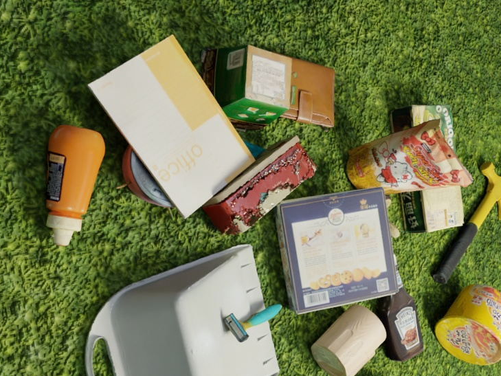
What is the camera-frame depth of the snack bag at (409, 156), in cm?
107.3
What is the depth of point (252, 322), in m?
0.926
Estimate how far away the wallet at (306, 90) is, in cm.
104.7
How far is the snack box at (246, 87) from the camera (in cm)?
93.6
